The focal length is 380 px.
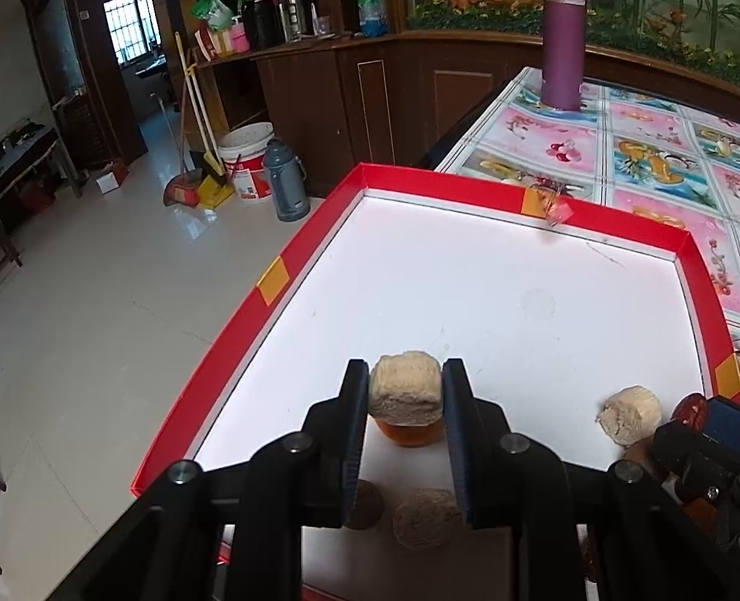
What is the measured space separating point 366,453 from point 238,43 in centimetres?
177.0

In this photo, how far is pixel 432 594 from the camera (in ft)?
0.371

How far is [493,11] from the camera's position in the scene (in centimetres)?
98.6

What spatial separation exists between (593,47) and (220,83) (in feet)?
5.614

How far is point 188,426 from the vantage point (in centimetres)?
15.7

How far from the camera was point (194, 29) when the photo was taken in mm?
1343

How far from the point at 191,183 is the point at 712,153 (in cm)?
223.7

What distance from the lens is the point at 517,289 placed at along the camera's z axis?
213 mm

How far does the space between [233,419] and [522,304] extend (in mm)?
168

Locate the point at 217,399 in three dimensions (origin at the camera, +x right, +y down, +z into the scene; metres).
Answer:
(-0.076, 0.050, 0.175)

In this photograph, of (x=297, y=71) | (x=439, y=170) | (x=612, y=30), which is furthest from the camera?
(x=297, y=71)

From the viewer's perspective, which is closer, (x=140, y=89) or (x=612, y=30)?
(x=612, y=30)

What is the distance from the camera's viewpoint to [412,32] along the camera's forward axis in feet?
3.749

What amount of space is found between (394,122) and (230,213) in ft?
3.020

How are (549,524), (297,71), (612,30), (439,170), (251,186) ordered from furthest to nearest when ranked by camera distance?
(251,186)
(297,71)
(612,30)
(439,170)
(549,524)

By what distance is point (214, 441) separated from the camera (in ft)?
0.545

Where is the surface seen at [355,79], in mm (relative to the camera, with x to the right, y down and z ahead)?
(-69, -831, 1267)

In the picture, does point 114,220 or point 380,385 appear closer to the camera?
point 380,385

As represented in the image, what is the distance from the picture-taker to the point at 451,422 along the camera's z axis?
94 mm

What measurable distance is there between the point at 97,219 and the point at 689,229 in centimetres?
291.8

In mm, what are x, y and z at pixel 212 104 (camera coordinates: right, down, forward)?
(-850, -1005, 1675)

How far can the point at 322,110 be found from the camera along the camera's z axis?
1.384 metres

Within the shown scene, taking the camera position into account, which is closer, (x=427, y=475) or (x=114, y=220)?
(x=427, y=475)
